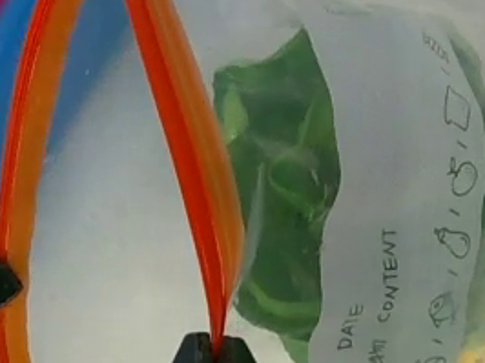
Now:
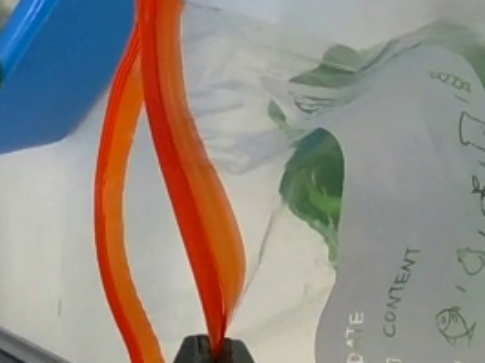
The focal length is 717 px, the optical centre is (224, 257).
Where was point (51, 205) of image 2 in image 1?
out of view
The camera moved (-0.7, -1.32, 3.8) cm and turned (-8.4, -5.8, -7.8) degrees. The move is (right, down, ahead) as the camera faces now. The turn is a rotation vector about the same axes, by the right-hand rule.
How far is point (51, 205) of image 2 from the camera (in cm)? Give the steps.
Match in image 1: out of view, so can't triangulate
Depth ≈ 56.6 cm
